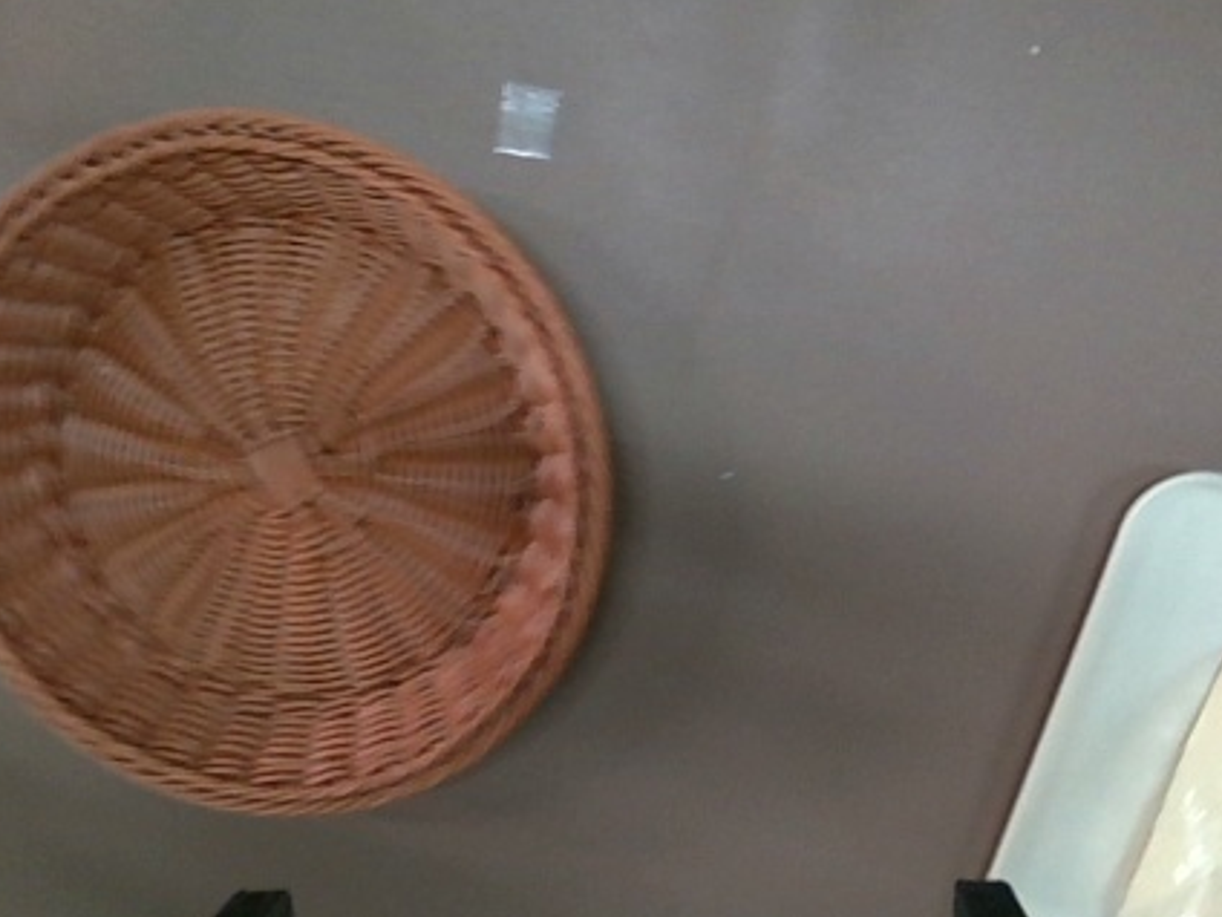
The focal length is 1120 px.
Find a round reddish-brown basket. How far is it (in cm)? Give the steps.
Location: (260, 445)
Opposite edges: (1, 203), (517, 719)
Apparent size = √((517 - 1)² + (719 - 203)²) = 730 px
Actual size ≈ 29.3 cm
Depth = focal length · actual size / apparent size = 1120 · 29.3 / 730 = 45.0 cm
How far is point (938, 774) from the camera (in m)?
0.525
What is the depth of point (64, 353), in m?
0.491
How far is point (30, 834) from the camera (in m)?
0.555
